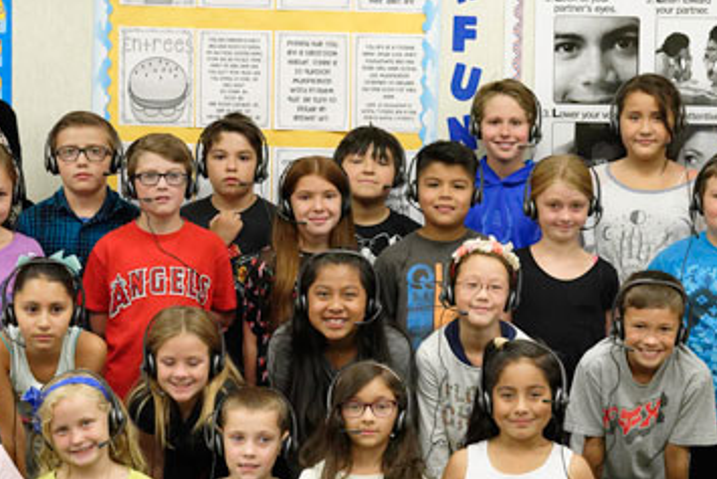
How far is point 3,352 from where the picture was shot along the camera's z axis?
3520mm

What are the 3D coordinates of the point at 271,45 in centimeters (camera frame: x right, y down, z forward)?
(-28, -63, 439)

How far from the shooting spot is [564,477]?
3.11m

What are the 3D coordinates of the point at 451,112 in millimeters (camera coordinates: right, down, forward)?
(306, -418, 4370)

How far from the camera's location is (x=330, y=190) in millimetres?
3667

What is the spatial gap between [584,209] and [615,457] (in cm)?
68

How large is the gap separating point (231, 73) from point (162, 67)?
222mm

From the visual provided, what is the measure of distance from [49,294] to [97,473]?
49 centimetres

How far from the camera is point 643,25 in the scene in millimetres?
4296

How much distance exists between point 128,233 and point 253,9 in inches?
40.6

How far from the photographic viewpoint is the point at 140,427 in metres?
3.46

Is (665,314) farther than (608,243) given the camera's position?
No

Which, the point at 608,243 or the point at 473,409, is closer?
the point at 473,409

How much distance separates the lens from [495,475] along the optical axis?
3.11 metres

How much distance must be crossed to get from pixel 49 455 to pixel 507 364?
44.6 inches

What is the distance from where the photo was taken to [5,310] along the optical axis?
3433 millimetres

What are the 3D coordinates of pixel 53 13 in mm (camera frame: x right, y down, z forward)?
(-986, -733, 4412)

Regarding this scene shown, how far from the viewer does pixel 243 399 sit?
3168mm

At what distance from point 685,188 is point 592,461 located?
96 centimetres

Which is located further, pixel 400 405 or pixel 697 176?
pixel 697 176

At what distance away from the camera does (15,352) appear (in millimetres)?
3514
